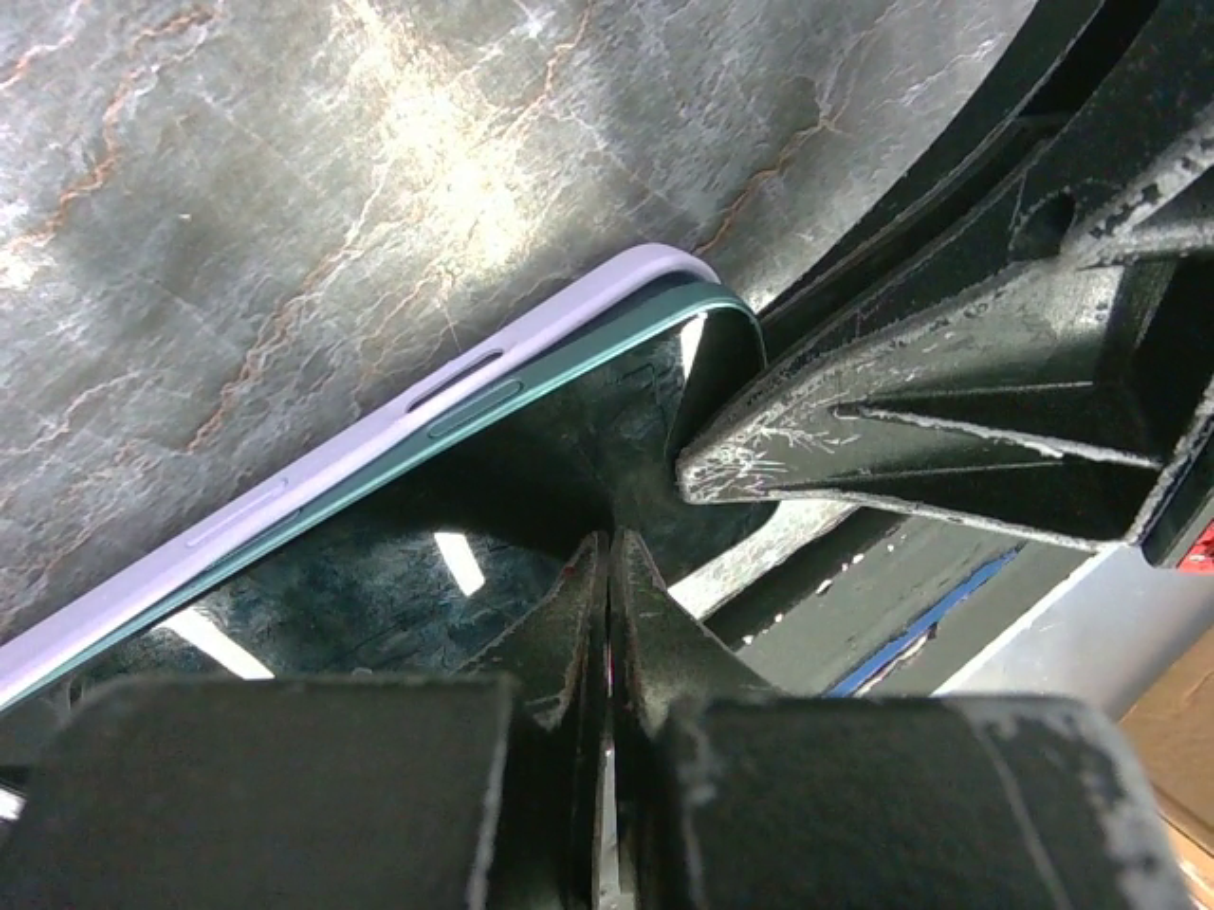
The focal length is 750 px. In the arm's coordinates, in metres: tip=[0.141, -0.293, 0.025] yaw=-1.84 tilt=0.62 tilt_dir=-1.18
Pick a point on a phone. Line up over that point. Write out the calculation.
Phone: at (327, 478)
Going straight down, the gripper lands at: (567, 506)
Offset right in the image: about -0.048 m
Offset up in the image: about 0.027 m
Image right, in the arm's axes = (cos(yaw), sin(yaw)) = (cos(-1.84), sin(-1.84)) = (-0.266, -0.964)
Image up, in the arm's axes = (-sin(yaw), cos(yaw)) = (0.964, -0.266)
Move = offset right * image right + offset up * image up = -0.048 * (-0.266, -0.964) + 0.027 * (0.964, -0.266) = (0.039, 0.039) m
New position = tip + move = (0.141, -0.293) + (0.039, 0.039) = (0.180, -0.254) m
Distance to move = sqrt(0.039^2 + 0.039^2) = 0.055 m
Lined up to begin with (within 0.02 m)? 0.055 >= 0.02, so no
